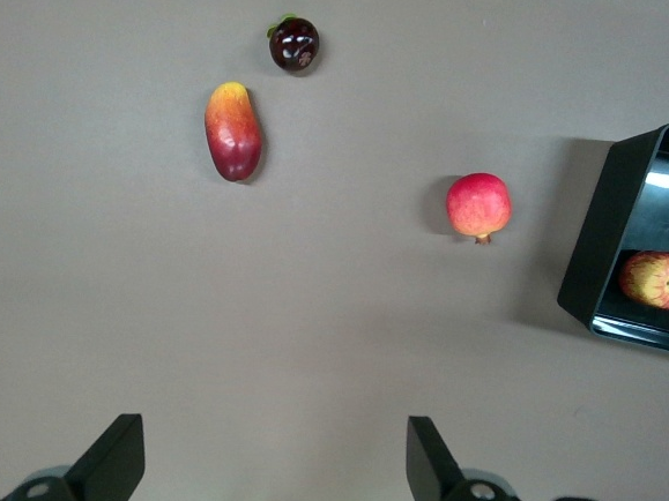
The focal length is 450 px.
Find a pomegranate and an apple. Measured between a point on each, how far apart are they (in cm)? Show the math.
Pomegranate: pixel (477, 206), depth ≈ 52.4 cm
Apple: pixel (648, 278), depth ≈ 53.2 cm
Offset in the image plane ≈ 22.6 cm
Depth offset = 53.2 − 52.4 = 0.8 cm
Total distance = √(offset in the image plane² + depth offset²) = √(22.6² + 0.8²) = 22.6 cm
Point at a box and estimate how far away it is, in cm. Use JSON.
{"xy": [611, 230], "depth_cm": 51.4}
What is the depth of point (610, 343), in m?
0.616
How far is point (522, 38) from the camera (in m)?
0.551
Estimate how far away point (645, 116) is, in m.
0.557
